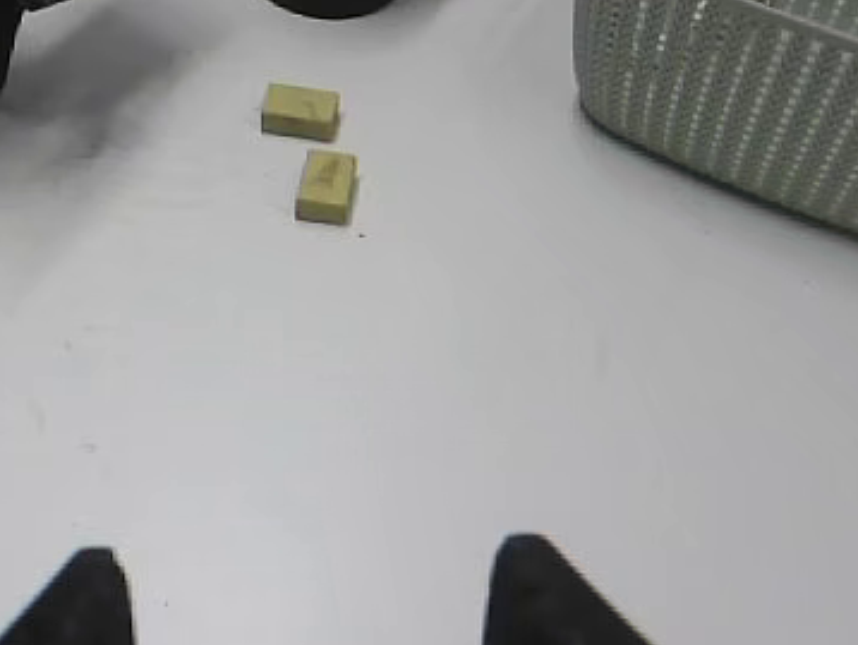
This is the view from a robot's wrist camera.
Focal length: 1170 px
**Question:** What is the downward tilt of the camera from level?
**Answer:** 48 deg

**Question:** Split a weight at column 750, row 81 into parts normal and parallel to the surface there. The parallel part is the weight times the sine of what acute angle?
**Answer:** 86 deg

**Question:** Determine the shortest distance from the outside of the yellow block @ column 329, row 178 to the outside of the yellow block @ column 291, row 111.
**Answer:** 0.9 inches

